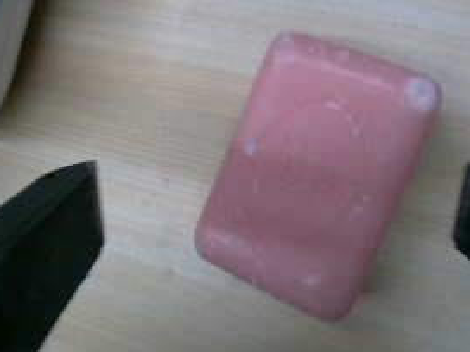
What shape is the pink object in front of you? It is a rectangular block with rounded corners.
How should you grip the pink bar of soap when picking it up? Gently but firmly, by its long sides
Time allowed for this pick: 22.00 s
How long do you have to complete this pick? You have 22.00 s to complete this pick.
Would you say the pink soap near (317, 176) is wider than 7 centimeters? Nope
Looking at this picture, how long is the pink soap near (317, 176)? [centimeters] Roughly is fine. 7 centimeters
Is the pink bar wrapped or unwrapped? Unwrapped
